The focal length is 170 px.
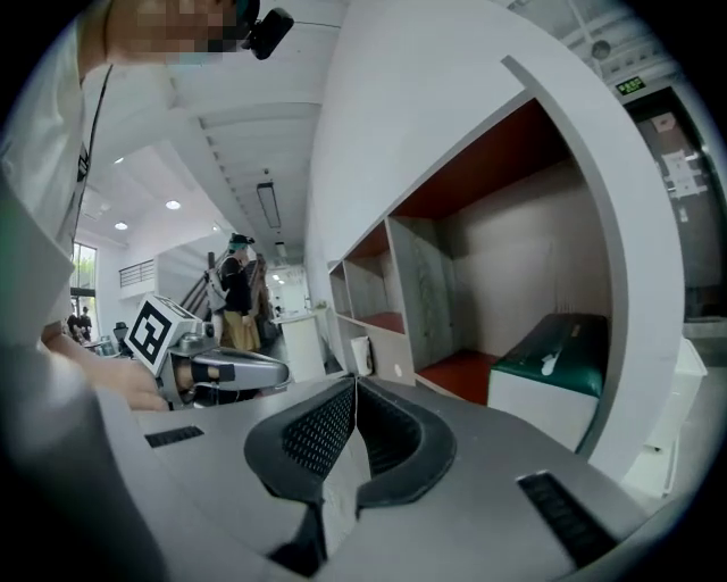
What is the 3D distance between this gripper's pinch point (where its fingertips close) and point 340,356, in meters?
1.804

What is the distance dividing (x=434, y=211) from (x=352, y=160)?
63.2 cm

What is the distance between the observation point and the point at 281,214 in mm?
2816

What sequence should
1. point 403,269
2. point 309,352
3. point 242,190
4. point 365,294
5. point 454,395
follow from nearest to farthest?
1. point 454,395
2. point 403,269
3. point 365,294
4. point 309,352
5. point 242,190

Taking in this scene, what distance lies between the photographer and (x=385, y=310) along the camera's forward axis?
23.55 inches

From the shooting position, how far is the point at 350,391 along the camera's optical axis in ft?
0.314

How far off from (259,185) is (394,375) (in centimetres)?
221.8

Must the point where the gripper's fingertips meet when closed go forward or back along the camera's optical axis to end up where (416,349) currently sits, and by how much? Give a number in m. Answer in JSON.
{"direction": "forward", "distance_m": 0.166}

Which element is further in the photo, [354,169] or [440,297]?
[354,169]

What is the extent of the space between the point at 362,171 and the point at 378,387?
0.742 metres

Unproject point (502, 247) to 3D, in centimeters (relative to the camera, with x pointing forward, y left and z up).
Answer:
(21.7, -21.6, 6.6)

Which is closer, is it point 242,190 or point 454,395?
point 454,395

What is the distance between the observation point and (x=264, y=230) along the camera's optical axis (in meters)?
3.236

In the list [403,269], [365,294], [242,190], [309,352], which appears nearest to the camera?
[403,269]

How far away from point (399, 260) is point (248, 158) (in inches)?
89.88

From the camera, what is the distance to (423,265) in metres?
0.289

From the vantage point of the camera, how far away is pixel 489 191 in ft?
0.672

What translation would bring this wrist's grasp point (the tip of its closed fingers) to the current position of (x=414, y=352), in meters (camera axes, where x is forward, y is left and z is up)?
(0.165, -0.094, -0.052)

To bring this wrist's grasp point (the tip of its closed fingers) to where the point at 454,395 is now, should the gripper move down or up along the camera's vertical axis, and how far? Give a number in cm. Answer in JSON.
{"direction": "down", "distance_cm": 8.3}

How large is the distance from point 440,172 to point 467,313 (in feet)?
0.819

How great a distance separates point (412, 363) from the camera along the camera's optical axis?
0.884ft

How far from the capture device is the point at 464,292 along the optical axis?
30.0 centimetres

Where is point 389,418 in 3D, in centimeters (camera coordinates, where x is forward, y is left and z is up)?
(7.5, -1.4, -6.5)

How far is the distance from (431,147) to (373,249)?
0.300 metres

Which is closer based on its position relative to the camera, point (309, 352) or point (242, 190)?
point (309, 352)

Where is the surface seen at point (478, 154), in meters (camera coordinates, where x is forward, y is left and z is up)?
(0.127, -0.119, 0.139)

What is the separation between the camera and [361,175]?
62.4cm
